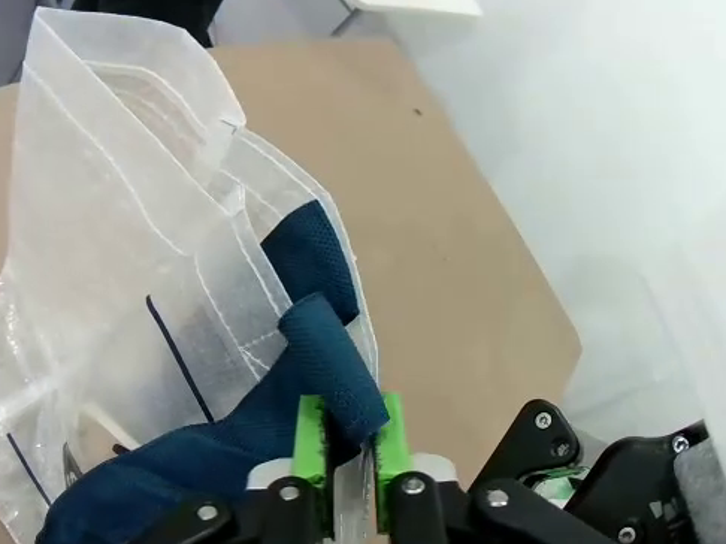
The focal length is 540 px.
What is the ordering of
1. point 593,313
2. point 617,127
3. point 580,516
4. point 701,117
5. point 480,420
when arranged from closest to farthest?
point 580,516 → point 480,420 → point 701,117 → point 617,127 → point 593,313

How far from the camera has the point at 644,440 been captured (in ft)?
0.46

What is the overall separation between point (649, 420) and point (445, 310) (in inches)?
44.41

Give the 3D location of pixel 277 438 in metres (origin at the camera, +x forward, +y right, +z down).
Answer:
(0.147, -0.024, 0.047)

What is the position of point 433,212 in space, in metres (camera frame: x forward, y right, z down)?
(0.681, 0.090, -0.075)

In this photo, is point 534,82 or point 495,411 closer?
point 495,411

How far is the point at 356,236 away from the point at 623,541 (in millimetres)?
462

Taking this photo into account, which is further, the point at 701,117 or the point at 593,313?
the point at 593,313

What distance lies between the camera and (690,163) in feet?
3.60

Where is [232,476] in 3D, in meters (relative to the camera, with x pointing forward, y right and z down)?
(0.148, -0.039, 0.060)

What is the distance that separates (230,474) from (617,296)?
1.38 meters

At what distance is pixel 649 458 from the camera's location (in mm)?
134

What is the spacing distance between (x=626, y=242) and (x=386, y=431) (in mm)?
1322

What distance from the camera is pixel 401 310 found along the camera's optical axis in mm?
564

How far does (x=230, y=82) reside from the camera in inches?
21.02

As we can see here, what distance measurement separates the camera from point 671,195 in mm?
1150

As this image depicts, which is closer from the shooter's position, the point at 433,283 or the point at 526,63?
the point at 433,283

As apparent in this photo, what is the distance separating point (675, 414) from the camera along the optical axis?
132.6 cm

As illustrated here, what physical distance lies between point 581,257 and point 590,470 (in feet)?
4.36

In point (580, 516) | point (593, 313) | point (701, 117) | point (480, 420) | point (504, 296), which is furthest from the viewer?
point (593, 313)

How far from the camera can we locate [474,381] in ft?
1.96

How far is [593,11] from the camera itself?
1111 mm

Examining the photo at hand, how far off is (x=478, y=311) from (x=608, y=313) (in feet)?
2.87
